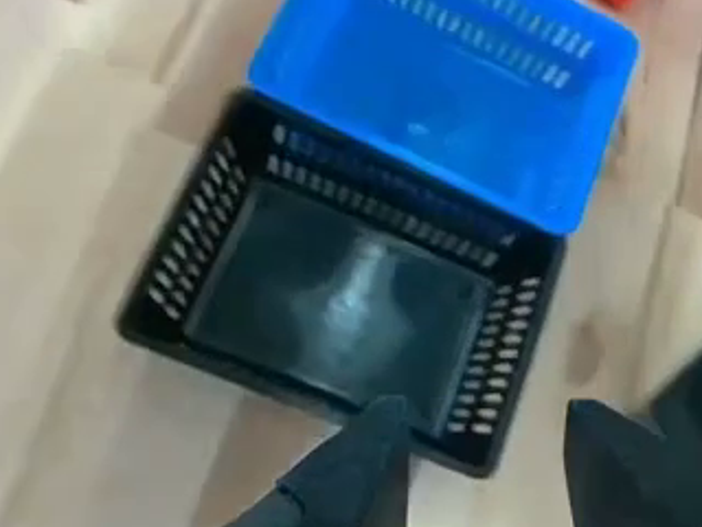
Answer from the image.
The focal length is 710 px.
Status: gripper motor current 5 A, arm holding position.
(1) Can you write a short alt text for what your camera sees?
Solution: A black plastic basket and a bright blue one sit next to each other on a pale wooden surface, with dark gripper fingers at the bottom edge.
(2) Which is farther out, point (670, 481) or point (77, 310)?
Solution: Point (77, 310)
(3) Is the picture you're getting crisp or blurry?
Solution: It's rather blurry, with soft edges and little fine detail.
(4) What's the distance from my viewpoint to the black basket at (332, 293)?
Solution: Around 34 cm
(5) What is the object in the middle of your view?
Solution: An empty black plastic basket
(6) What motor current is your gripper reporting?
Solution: My gripper motor current is reported as 5 A.
